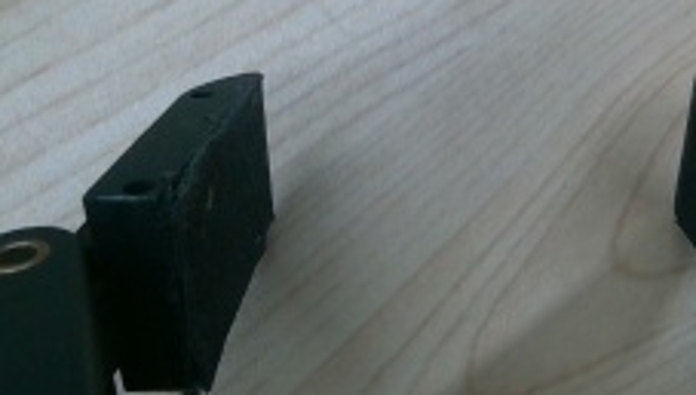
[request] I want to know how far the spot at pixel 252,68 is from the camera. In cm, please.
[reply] That's 12.0 centimeters.
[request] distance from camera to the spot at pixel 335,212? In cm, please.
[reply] Close to 11.4 centimeters.
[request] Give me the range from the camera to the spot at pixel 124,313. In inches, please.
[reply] Maybe 3.0 inches.
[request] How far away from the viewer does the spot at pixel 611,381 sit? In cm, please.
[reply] I'd say 10.5 centimeters.
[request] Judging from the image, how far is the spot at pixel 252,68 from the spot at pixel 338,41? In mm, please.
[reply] I get 16 millimeters.
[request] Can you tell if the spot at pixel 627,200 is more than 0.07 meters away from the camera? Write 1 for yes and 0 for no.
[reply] 1
